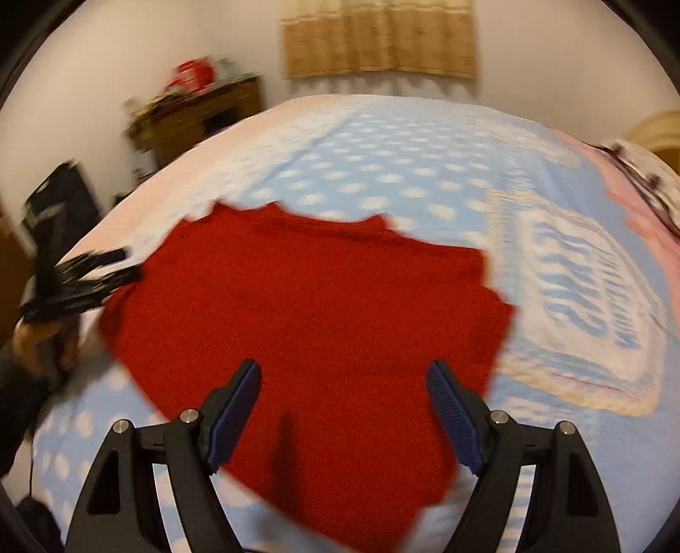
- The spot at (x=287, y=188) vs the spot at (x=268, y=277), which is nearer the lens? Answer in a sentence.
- That would be the spot at (x=268, y=277).
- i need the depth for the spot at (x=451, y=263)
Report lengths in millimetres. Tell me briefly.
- Somewhere near 229 mm.
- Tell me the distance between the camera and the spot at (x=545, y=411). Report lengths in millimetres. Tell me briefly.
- Roughly 134 mm.
